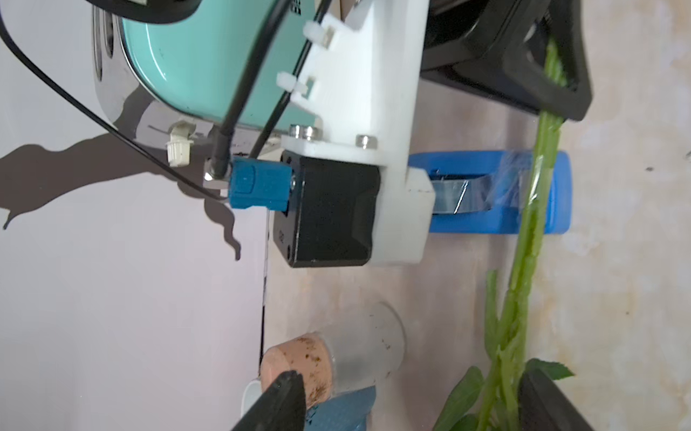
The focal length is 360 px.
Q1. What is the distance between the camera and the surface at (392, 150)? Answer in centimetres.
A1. Around 10.8 centimetres.

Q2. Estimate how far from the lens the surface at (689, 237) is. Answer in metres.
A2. Roughly 0.168 metres from the viewpoint.

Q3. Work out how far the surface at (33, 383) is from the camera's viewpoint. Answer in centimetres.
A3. It's 46.0 centimetres away.

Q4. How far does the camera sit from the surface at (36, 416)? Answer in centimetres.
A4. Close to 46.6 centimetres.

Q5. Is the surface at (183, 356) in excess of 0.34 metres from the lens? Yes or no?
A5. Yes.

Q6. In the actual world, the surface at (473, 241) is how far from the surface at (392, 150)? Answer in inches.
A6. Looks like 7.6 inches.

